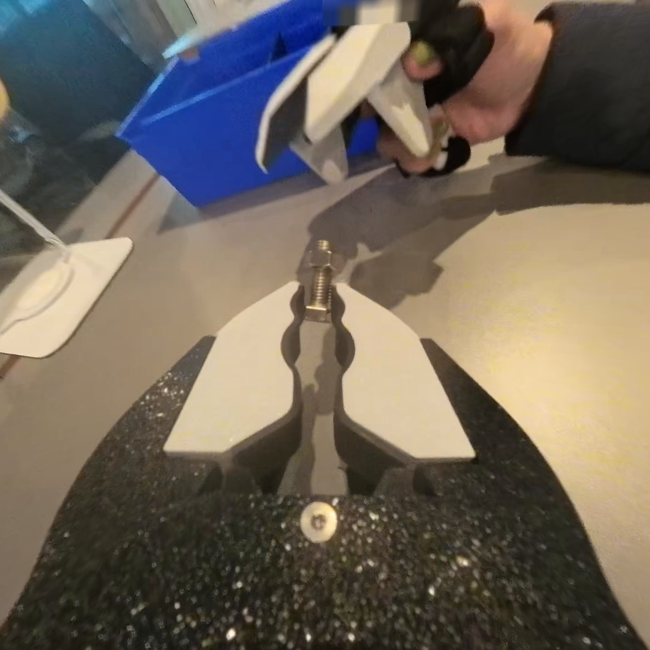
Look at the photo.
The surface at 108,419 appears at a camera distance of 238 millimeters.
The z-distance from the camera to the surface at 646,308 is 159 millimeters.
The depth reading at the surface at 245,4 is 637 millimeters.
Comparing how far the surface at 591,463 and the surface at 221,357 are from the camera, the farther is the surface at 591,463.
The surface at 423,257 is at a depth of 220 millimeters.
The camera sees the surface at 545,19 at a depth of 169 millimeters.
